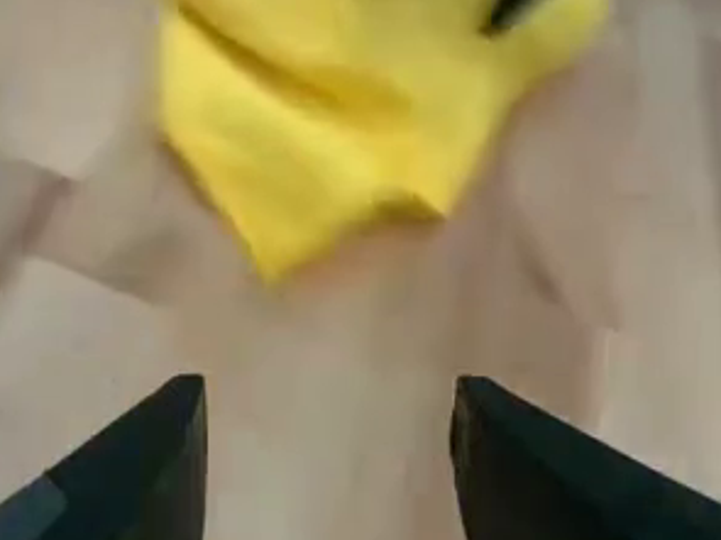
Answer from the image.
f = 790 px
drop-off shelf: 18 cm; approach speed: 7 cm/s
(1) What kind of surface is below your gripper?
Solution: A pale, wood-like surface
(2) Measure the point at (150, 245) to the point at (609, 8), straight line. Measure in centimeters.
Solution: 27.5 cm
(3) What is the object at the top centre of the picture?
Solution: A yellow cloth
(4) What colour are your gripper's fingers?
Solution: Your gripper's fingers are black.
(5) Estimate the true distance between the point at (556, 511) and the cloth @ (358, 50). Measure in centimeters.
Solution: 21.7 cm
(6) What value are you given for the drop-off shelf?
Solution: 18 cm
